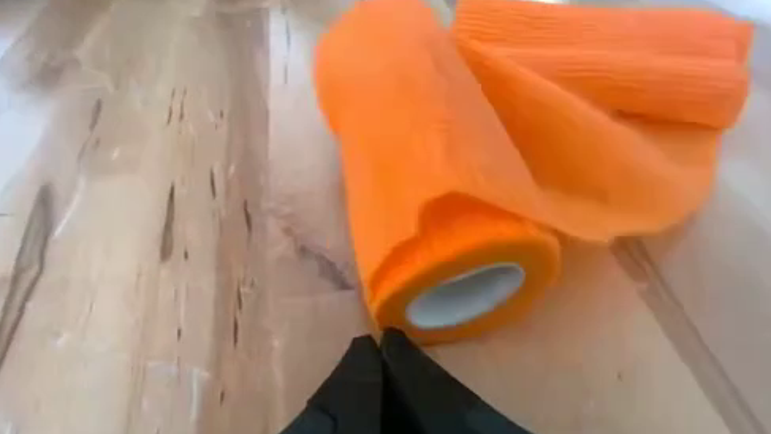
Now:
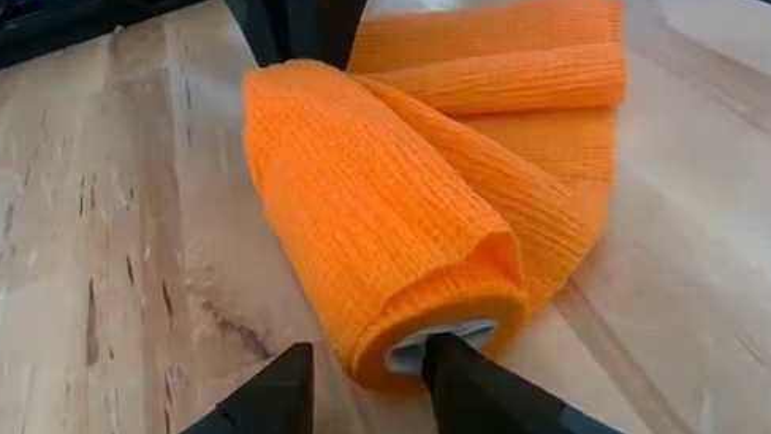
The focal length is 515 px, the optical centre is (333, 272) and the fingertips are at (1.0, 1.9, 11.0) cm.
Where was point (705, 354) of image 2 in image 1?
out of view
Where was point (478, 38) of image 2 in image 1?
[601, 33]
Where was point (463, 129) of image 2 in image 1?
[561, 96]
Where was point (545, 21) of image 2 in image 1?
[668, 31]
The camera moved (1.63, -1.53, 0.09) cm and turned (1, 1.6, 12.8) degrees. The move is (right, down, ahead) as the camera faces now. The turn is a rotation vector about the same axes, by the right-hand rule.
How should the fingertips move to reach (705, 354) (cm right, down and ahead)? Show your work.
Same point in image 1: out of view, so can't triangulate
Estimated depth: about 10.4 cm
Right of the camera = (x - centre x) * depth / focal length = (705 - 333) * 10.4 / 515 = 7.5 cm
Down from the camera = (y - centre y) * depth / focal length = (354 - 272) * 10.4 / 515 = 1.7 cm
Offset = (right, down, depth) - fingertips = (7.5, 1.7, 10.4) - (1.0, 1.9, 11.0) = (6.5, -0.2, -0.6) cm
If I closed now, would that point be between the fingertips? no
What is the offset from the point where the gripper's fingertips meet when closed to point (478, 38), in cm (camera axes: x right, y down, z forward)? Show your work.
Same point in image 1: (601, 33)
Lens distortion: small
Corrected for the turn = (601, 33) rotated by (-1, -1.6, -12.8) degrees = (524, -4)
Disparity in x = 524 - 478 = 46 px
Pixels from centre = 524 - 333 = 191 px
Depth = (focal length * move right - pixels from centre * move ahead) / disparity = (515 * 1.63 - 191 * 0.09) / 46 = (839.45 - 17.19) / 46 = 822.26 / 46 = 17.9 cm
Right of the camera = (x - centre x) * depth / focal length = (478 - 333) * 17.9 / 515 = 5.0 cm
Down from the camera = (y - centre y) * depth / focal length = (38 - 272) * 17.9 / 515 = -8.1 cm
Offset = (right, down, depth) - fingertips = (5.0, -8.1, 17.9) - (1.0, 1.9, 11.0) = (4.0, -10.0, 6.9) cm
If I closed now, would that point be between the fingertips? no
